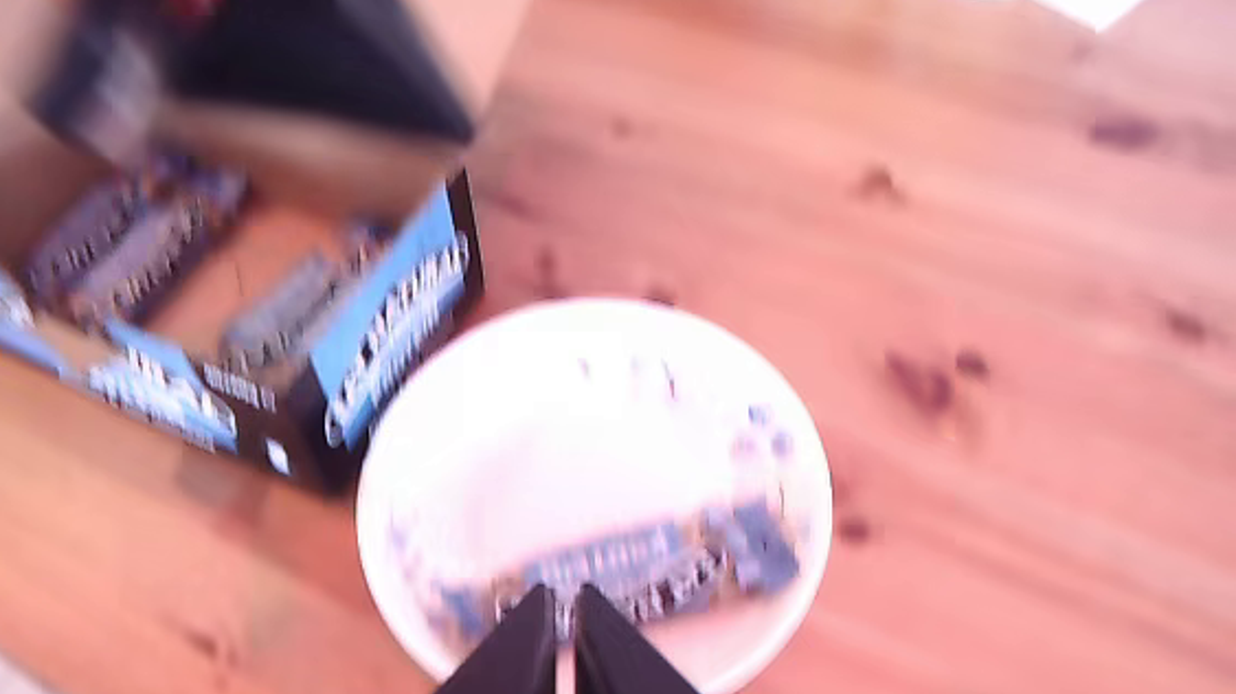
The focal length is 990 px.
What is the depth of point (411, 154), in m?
0.462
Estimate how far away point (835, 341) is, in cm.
48.5
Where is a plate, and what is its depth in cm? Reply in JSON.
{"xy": [574, 422], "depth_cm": 45.6}
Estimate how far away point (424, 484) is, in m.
0.435
